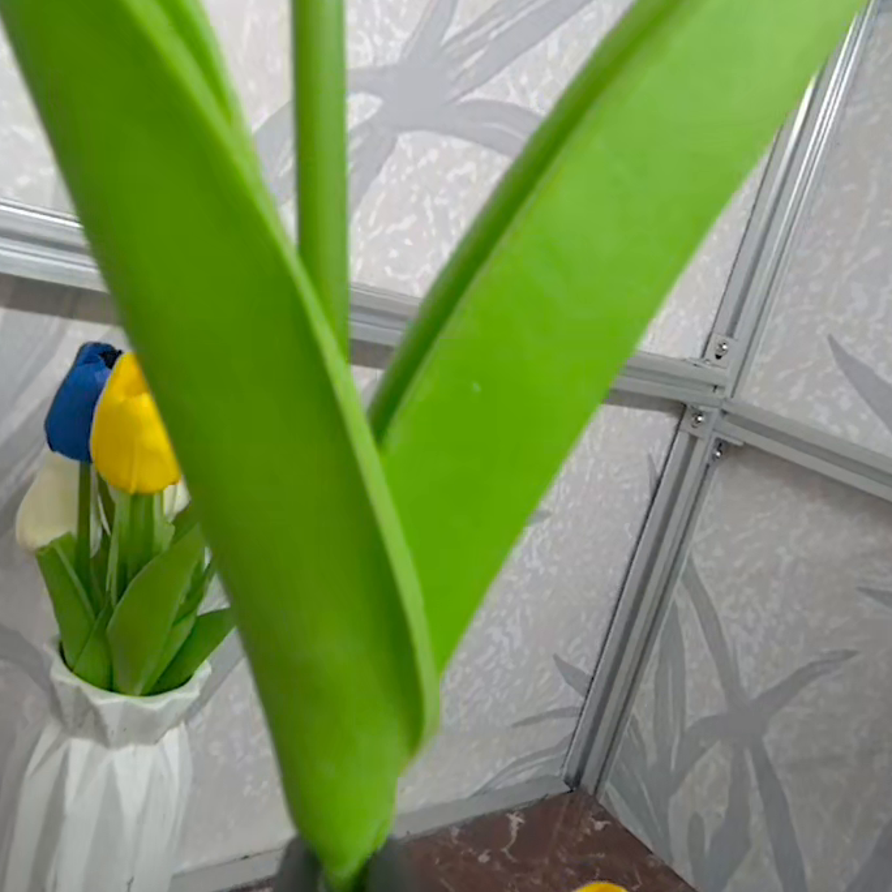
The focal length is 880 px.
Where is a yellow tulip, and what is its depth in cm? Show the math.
Pixel: (134, 447)
Endpoints: (105, 383), (149, 494)
Apparent size = sqrt((149 - 105)^2 + (494 - 383)^2) = 119 px
Physical size: about 3.7 cm
Distance from the camera = focal length * physical size / apparent size = 880 * 3.7 / 119 = 27.4 cm
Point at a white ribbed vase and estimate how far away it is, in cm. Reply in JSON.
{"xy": [99, 785], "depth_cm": 35.3}
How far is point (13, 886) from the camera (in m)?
0.362
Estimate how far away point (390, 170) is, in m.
0.563
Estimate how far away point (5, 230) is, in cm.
40.1
